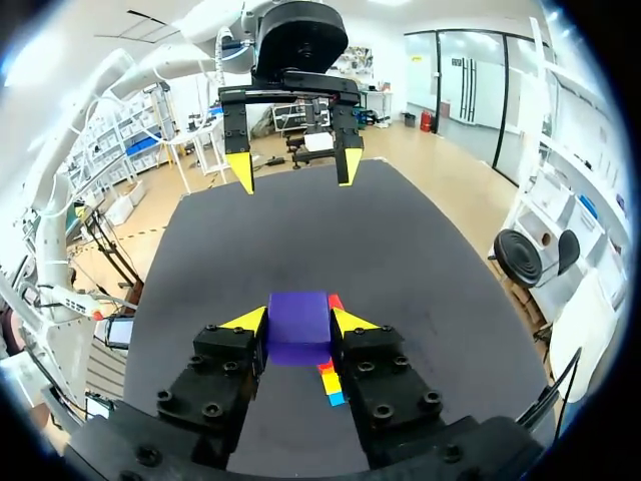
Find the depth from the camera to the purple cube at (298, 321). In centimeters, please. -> About 9.0 cm
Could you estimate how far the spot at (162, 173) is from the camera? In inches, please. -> About 122.9 in
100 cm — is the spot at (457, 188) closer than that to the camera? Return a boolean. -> False
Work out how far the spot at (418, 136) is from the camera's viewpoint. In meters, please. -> About 3.203 m
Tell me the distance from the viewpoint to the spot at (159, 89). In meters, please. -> About 2.581 m
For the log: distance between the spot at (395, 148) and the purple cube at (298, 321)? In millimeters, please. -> About 3244 mm
